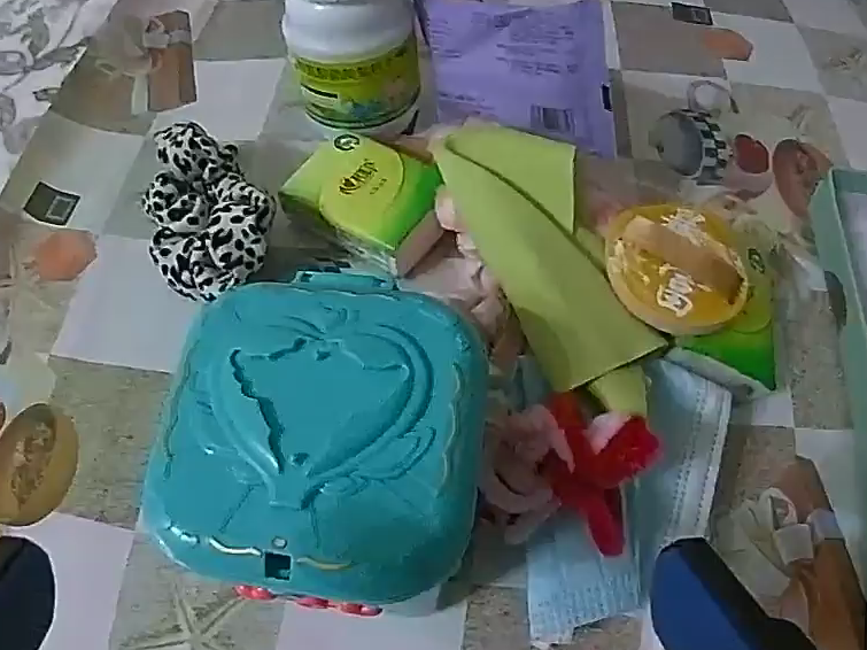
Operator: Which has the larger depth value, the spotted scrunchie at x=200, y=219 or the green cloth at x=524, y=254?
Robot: The spotted scrunchie.
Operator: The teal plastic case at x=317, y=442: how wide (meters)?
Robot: 0.082 m.
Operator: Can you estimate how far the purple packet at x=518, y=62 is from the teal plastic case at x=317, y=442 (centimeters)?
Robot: 17.8 cm.
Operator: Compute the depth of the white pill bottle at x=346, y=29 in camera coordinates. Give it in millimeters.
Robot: 274 mm.
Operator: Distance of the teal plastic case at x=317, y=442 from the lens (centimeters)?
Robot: 16.5 cm.
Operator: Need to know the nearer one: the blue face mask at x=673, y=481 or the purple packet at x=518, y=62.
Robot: The blue face mask.
